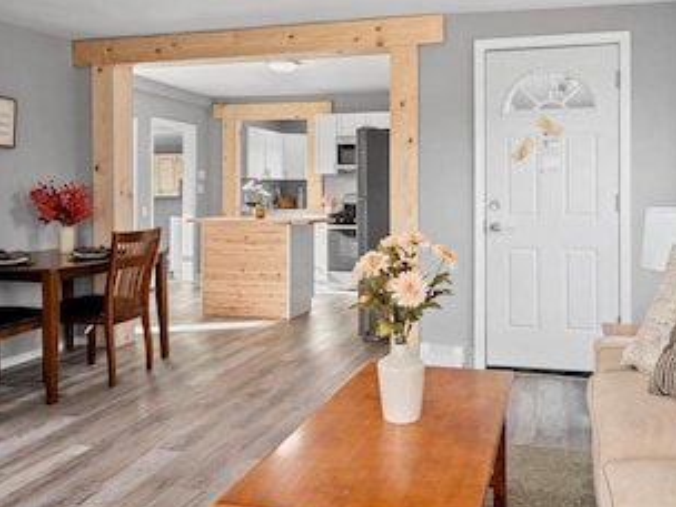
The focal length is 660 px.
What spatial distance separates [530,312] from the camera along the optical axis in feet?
13.7

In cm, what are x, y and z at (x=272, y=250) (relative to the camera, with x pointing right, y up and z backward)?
(-56, 5, -589)

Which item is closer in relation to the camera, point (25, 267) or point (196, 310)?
point (25, 267)

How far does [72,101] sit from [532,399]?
12.8 ft

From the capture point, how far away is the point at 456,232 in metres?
4.26

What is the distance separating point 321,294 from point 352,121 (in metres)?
2.10

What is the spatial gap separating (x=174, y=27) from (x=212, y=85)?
2.79 m

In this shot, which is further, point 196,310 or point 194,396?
point 196,310

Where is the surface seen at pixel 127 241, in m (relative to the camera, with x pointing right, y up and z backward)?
(-1.24, 0.09, -4.07)

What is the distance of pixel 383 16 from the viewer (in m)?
4.19

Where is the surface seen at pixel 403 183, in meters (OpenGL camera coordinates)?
(0.44, 0.47, -4.29)

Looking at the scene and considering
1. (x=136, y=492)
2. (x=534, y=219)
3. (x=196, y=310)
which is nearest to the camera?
(x=136, y=492)

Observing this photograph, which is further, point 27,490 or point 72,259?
point 72,259

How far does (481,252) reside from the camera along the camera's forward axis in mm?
4201

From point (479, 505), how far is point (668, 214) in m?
2.01

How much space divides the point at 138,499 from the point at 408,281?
4.94ft

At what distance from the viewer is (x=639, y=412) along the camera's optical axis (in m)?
1.98

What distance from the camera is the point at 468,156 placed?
4184 millimetres

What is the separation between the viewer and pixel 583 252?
4.01 m

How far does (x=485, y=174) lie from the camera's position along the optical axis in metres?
4.14

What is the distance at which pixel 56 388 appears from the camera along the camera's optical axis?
12.4ft

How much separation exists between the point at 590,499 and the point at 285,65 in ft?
14.7

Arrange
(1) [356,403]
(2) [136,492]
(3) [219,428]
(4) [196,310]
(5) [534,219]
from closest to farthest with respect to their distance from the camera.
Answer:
1. (1) [356,403]
2. (2) [136,492]
3. (3) [219,428]
4. (5) [534,219]
5. (4) [196,310]
